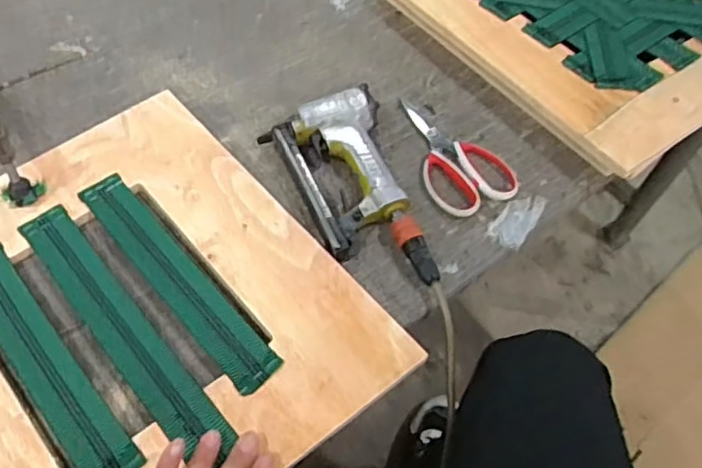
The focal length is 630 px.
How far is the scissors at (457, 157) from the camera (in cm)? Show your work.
Opposite edges: (402, 109), (518, 180)
Real size across the line of sight ≈ 15.9 cm
Apparent size = √((518 − 402)² + (180 − 109)²) = 136 px
Depth = focal length × real size ÷ apparent size = 630 × 15.9 ÷ 136 = 73.7 cm
